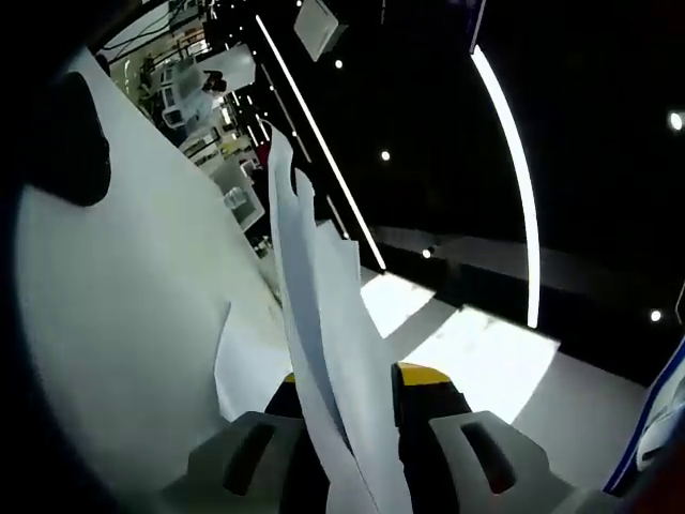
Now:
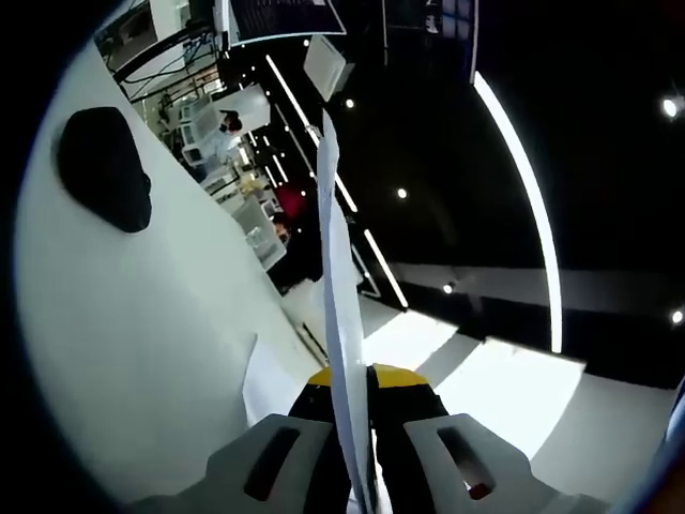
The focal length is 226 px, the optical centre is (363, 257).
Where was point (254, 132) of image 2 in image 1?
[237, 91]
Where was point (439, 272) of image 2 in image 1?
[419, 237]
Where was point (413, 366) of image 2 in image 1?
[390, 329]
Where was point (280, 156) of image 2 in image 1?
[263, 115]
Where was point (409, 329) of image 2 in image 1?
[386, 291]
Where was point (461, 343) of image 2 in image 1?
[438, 308]
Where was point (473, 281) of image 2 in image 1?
[453, 247]
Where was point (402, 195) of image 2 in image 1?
[386, 157]
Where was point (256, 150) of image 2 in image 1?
[239, 110]
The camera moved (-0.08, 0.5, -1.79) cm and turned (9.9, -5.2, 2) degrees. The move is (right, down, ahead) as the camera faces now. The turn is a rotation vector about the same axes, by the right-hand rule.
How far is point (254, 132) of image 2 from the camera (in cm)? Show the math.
In image 1: (237, 91)
Lens distortion: too large to triangulate
Depth: about 568.9 cm
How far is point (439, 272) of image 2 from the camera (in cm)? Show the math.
In image 1: (419, 237)
Lens distortion: small
Corrected for the turn = (419, 237) rotated by (-9.9, 5.2, -2) degrees = (441, 274)
Parallax in x = 441 - 439 = 2 px, too small to triangulate
Depth: about 360.6 cm
